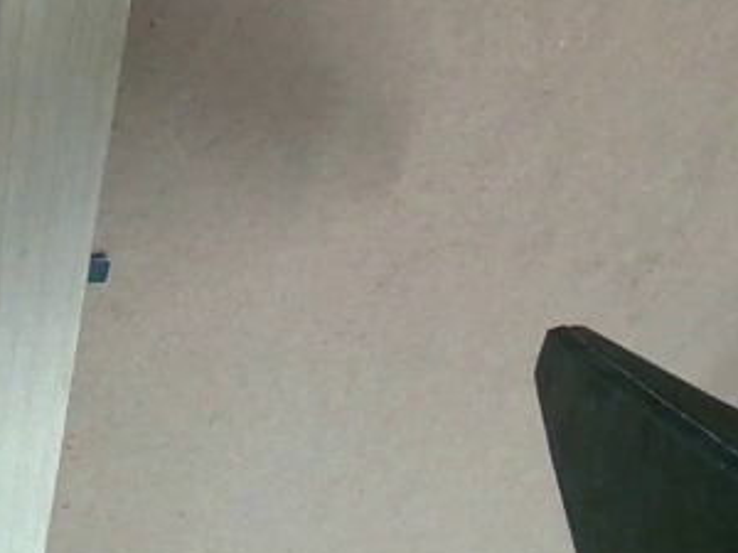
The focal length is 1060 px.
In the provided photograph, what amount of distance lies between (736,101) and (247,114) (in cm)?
11.9

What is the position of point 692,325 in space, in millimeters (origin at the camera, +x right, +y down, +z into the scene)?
(79, 12, 275)

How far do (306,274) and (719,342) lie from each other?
0.507ft

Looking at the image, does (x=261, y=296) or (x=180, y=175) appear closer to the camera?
(x=180, y=175)

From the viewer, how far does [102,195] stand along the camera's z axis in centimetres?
14.1

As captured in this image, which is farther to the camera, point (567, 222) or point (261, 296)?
point (567, 222)

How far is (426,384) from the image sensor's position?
0.717 feet

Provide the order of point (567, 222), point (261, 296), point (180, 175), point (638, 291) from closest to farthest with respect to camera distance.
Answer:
point (180, 175)
point (261, 296)
point (567, 222)
point (638, 291)

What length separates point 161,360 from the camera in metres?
0.17

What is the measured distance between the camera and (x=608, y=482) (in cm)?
12.7

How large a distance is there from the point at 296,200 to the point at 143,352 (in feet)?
0.11

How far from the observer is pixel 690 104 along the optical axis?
21.3 centimetres

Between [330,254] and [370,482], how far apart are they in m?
0.07

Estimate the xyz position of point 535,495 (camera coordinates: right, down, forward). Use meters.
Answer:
(0.041, 0.055, 0.281)

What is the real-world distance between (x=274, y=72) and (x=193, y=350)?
0.05 metres

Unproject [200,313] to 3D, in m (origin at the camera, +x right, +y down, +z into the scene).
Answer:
(-0.027, 0.006, 0.167)

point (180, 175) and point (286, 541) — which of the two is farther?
point (286, 541)

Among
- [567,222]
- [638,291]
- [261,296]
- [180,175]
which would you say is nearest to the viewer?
[180,175]

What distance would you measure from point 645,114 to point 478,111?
0.04m

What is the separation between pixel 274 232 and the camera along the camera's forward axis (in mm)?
166

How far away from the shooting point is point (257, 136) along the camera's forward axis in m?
0.15

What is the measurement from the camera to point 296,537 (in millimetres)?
225

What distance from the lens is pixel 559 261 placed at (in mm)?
220
